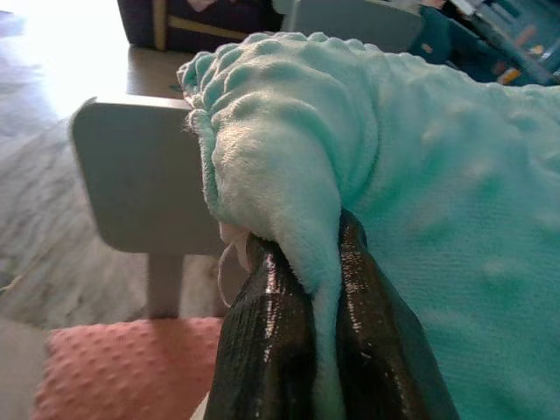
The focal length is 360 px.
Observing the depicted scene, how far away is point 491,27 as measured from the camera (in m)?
0.87

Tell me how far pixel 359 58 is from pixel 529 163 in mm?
71

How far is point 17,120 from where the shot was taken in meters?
1.13

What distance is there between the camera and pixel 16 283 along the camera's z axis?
0.81 meters

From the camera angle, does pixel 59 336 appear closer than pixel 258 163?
No

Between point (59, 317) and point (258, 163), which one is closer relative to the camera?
point (258, 163)

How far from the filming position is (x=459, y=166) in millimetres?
113

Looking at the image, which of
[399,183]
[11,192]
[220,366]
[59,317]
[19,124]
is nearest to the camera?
[220,366]

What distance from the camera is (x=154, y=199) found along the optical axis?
14.80 inches

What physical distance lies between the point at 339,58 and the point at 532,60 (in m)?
0.87

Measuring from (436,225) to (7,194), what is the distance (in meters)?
1.15

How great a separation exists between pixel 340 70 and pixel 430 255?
68 millimetres

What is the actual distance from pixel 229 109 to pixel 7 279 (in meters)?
0.96

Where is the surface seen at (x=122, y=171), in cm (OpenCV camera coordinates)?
(-15.9, -3.9, 34.9)

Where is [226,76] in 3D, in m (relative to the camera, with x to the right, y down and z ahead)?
(-0.020, -0.046, 0.122)

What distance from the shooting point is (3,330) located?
2.473 feet

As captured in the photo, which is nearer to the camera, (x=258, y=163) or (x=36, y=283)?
(x=258, y=163)

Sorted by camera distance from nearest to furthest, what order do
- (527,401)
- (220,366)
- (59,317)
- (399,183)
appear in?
(220,366), (527,401), (399,183), (59,317)

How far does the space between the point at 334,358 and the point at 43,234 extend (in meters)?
1.04

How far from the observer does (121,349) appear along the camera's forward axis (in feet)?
1.39

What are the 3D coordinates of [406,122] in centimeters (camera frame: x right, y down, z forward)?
(4.1, -3.0, 11.9)

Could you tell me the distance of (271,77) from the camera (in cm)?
11.1

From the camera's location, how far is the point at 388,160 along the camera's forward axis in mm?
112
